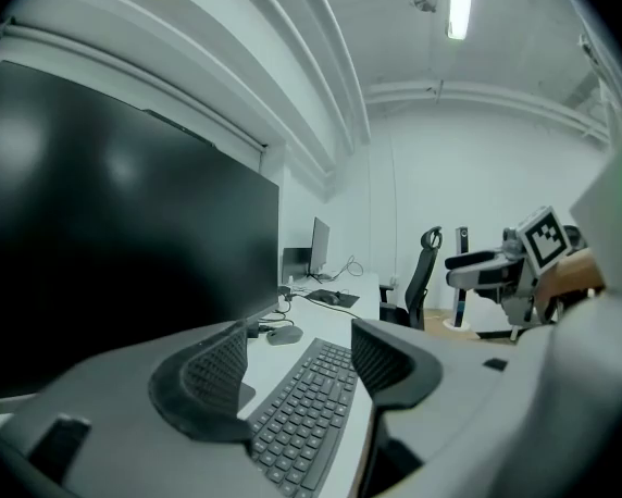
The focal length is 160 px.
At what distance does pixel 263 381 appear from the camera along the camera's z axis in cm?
28.3

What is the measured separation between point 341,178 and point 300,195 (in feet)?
2.898

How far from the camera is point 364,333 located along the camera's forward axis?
8.4 cm

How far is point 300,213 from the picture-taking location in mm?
1438

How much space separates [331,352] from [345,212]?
180.8 cm

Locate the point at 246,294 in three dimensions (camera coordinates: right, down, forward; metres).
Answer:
(-0.128, 0.091, 0.309)

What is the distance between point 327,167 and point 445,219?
1523 mm

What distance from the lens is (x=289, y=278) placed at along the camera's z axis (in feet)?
3.716

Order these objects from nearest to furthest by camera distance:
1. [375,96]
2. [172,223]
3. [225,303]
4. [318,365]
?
[172,223] < [225,303] < [318,365] < [375,96]

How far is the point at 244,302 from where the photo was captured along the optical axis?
0.303 m

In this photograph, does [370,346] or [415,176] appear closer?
[370,346]

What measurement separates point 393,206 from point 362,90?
1.457 m

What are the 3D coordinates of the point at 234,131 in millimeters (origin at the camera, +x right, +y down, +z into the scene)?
(-492, -765, 851)

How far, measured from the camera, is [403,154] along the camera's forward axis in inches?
67.51

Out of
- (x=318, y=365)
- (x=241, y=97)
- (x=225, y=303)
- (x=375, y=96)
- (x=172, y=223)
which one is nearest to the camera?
(x=172, y=223)

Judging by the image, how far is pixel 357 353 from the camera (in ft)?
0.295

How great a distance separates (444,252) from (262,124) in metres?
2.120

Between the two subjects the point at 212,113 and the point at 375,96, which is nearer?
the point at 212,113

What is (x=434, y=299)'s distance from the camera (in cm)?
160.3

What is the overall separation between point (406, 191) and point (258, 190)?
1.937m

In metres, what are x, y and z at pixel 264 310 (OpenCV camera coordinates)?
(-0.106, 0.144, 0.362)

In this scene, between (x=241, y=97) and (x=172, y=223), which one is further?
(x=241, y=97)

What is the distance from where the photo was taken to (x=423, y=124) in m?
1.584
